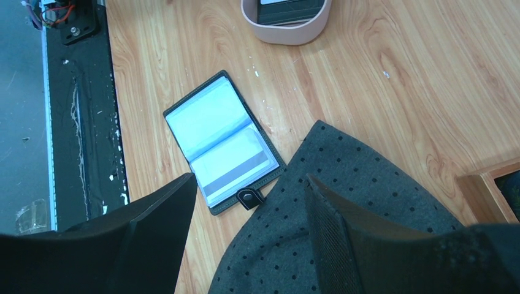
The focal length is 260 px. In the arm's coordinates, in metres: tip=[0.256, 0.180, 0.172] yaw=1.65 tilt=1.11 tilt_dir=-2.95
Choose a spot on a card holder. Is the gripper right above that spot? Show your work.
Card holder: pixel (262, 180)
Spot straight below the gripper: (283, 193)
Gap right in the picture ≈ -0.023 m
Gap up in the picture ≈ 0.014 m
Picture right, in the arm's axes = (cos(yaw), sin(yaw)) = (cos(1.65), sin(1.65)) = (-0.079, 0.997)
Picture up, in the arm's axes = (-sin(yaw), cos(yaw)) = (-0.997, -0.079)
Move = gap right * picture right + gap up * picture up = -0.023 * (-0.079, 0.997) + 0.014 * (-0.997, -0.079) = (-0.012, -0.024) m
Goal = tip + move = (0.256, 0.180) + (-0.012, -0.024) = (0.244, 0.156) m
Length of the move = sqrt((-0.012)^2 + (-0.024)^2) = 0.027 m
Lined up (within 0.02 m)? 0.027 >= 0.02, so no
